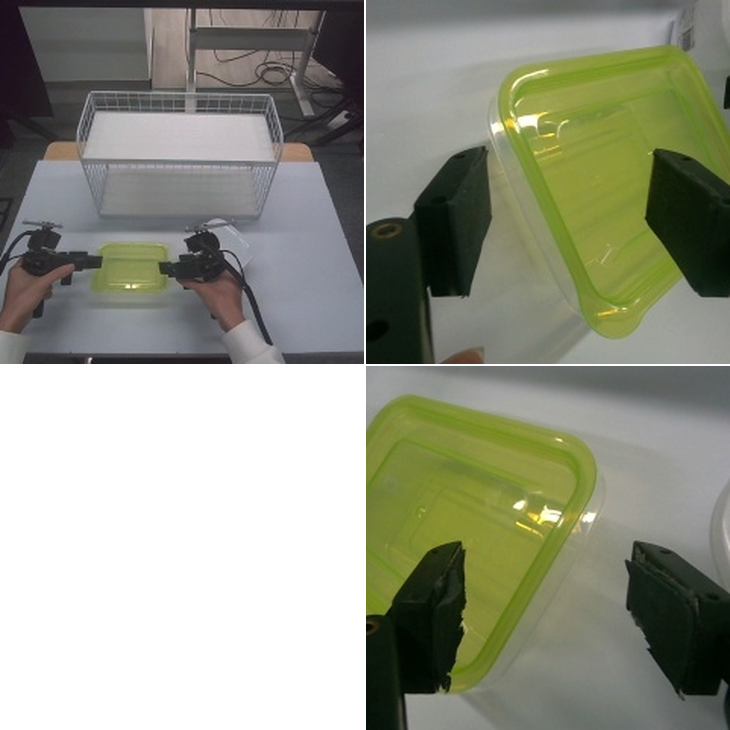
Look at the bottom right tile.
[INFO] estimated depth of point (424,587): 74 mm
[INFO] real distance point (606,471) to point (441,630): 130 mm
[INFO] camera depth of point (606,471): 176 mm
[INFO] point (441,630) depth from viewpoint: 74 mm
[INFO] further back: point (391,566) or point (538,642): Point (391,566)
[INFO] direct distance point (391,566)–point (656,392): 188 mm
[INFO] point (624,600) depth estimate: 151 mm
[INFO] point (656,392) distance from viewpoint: 181 mm
